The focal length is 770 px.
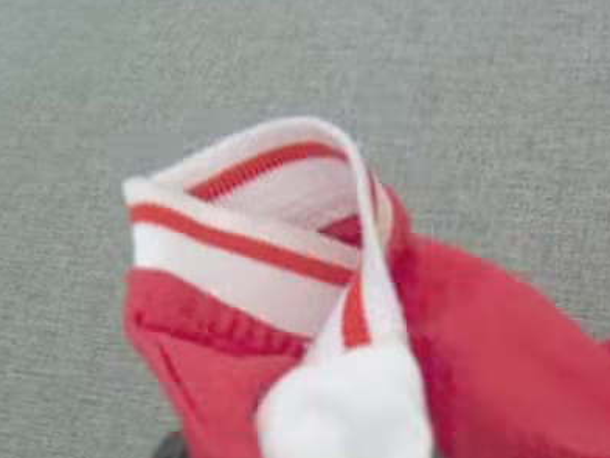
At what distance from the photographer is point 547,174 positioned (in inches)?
7.51

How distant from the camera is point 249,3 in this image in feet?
0.911

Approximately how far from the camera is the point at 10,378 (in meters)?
0.195

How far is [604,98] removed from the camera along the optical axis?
0.667 feet

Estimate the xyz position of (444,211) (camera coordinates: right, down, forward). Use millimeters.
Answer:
(34, -4, 191)

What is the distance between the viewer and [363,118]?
22.0cm

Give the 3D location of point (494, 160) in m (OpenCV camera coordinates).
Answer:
(0.048, -0.017, 0.198)

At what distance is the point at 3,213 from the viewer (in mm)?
237

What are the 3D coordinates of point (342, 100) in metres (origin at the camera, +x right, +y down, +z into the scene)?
(0.011, -0.036, 0.229)

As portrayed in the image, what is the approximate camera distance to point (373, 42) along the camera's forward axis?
0.798 ft

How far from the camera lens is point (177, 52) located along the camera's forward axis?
0.882 feet

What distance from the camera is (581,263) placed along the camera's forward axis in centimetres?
17.1
